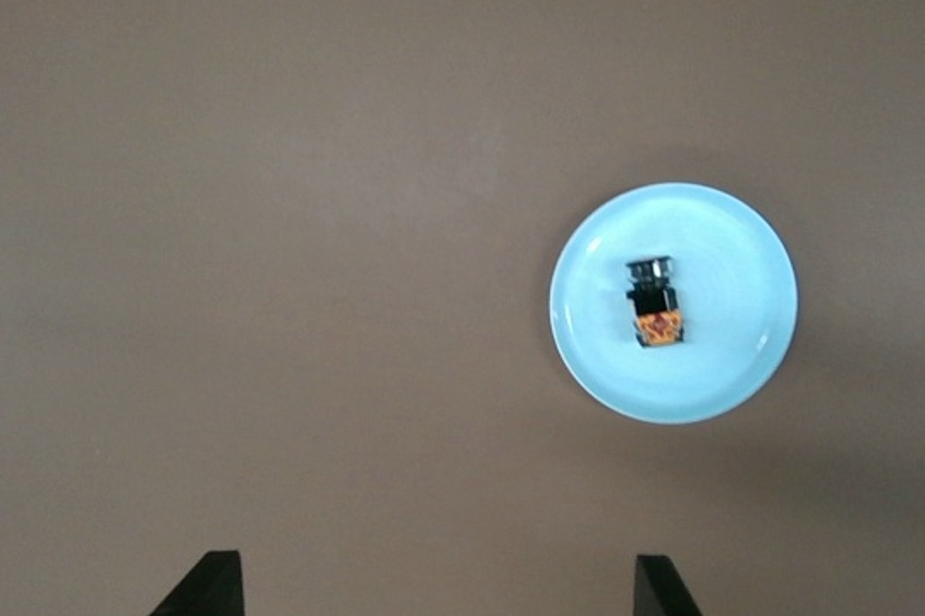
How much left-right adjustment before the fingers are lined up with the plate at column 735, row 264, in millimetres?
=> right 207 mm
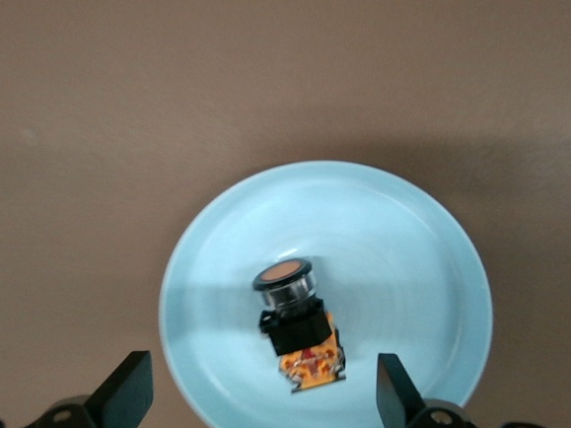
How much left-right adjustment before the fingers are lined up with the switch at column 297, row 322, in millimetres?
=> right 15 mm
